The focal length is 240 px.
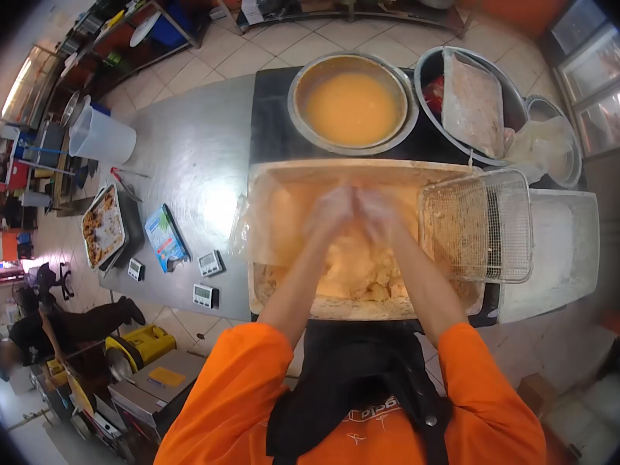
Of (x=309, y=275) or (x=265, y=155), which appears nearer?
(x=309, y=275)

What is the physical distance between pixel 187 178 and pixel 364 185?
0.552m

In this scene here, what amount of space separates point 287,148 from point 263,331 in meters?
0.499

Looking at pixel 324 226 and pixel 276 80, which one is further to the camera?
pixel 276 80

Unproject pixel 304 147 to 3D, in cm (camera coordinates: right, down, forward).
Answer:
(-1.7, -24.1, 64.5)

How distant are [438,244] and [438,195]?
0.413 ft

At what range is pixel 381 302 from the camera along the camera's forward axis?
513mm

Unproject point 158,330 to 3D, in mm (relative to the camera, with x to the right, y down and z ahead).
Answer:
(-1286, 807, 1581)

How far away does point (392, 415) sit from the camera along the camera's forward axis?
0.188m

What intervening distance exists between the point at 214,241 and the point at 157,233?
0.725 ft

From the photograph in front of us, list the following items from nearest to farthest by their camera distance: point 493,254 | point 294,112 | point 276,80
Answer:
1. point 493,254
2. point 294,112
3. point 276,80

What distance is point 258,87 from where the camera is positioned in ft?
2.123

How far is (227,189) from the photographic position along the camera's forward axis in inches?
26.84

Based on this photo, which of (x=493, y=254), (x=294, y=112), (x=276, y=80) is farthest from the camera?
(x=276, y=80)

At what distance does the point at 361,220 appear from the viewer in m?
0.501

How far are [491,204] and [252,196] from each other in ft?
1.737

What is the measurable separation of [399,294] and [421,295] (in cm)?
17.8

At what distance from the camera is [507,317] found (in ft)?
1.379

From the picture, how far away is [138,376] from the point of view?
0.914m

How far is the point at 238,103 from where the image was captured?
669 millimetres

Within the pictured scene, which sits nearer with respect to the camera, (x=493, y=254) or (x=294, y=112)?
(x=493, y=254)

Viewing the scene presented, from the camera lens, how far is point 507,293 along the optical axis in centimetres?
50.8

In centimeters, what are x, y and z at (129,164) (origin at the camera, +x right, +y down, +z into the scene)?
(-73.2, -28.3, 73.2)
